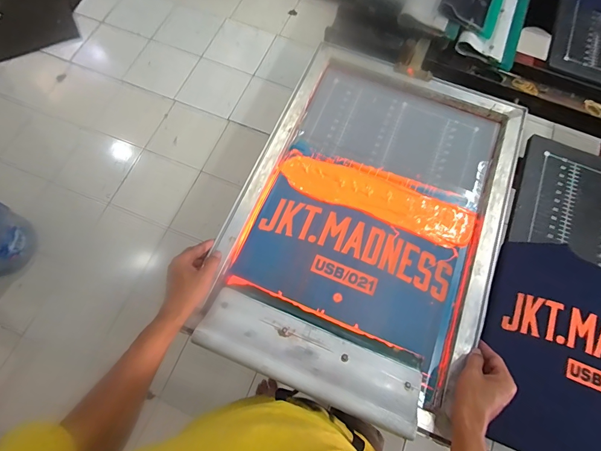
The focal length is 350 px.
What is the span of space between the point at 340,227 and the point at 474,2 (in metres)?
0.577

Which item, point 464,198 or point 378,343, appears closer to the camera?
point 378,343

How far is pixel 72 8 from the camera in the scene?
1.811 m

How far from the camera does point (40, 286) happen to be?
54.02 inches

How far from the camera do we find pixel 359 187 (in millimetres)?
671

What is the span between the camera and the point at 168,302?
50.1 cm

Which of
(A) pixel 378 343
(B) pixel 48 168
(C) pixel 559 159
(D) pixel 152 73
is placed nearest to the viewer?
(A) pixel 378 343

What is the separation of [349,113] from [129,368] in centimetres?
61.2

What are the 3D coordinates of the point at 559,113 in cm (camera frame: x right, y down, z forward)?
(53.9, -23.4, 71.7)

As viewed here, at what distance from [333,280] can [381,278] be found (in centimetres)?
8.6

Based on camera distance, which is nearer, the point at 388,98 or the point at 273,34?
the point at 388,98

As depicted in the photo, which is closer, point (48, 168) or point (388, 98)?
point (388, 98)

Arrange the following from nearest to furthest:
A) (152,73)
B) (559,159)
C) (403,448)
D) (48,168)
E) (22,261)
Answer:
(559,159) → (403,448) → (22,261) → (48,168) → (152,73)

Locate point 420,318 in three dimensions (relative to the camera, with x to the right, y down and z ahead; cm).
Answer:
(20.7, 16.0, 59.3)

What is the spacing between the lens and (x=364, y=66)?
766 mm

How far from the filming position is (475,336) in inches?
21.95

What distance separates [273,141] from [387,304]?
371 mm

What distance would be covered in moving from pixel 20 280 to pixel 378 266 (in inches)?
57.28

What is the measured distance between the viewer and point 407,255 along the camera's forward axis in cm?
63.0

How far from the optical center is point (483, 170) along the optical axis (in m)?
0.686

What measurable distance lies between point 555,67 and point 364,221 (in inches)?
23.15

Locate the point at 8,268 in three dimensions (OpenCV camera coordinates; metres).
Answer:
(-1.101, 0.163, 1.323)

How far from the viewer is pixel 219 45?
1783mm
